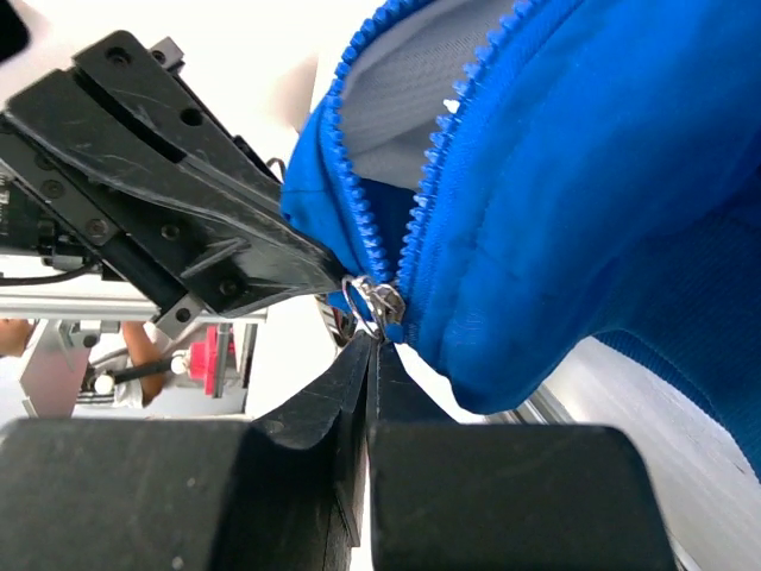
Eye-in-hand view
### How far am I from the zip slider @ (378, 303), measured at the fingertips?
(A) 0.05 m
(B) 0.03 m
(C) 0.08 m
B

